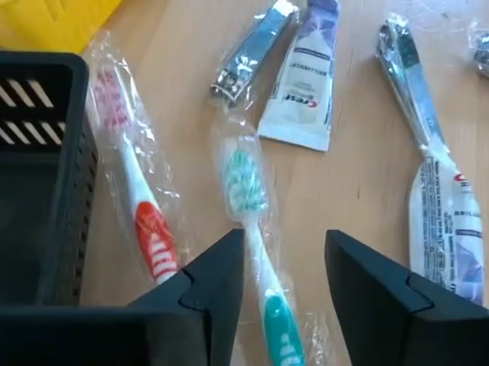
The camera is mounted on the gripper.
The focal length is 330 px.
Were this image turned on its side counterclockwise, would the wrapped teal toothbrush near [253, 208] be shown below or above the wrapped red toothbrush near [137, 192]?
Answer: Above.
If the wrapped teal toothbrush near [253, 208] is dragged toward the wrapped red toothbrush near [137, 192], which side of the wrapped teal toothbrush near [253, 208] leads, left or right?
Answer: Left.
